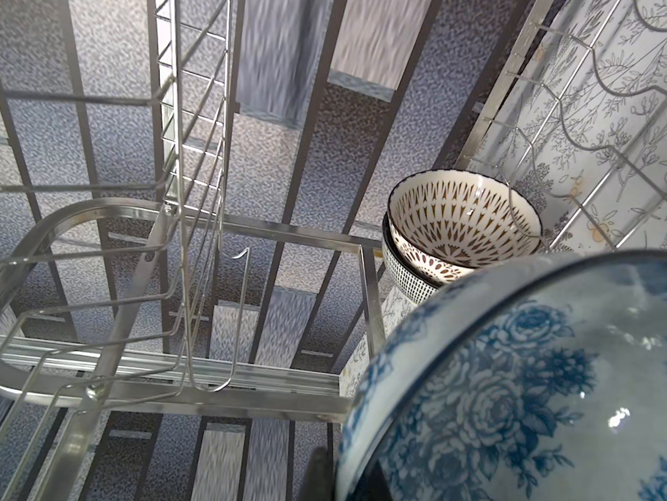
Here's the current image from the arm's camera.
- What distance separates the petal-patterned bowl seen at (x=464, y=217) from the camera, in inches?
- 12.8 in
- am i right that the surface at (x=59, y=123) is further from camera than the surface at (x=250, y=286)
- no
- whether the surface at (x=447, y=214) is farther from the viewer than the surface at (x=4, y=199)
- no
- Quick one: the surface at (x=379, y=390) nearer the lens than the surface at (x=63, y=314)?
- yes
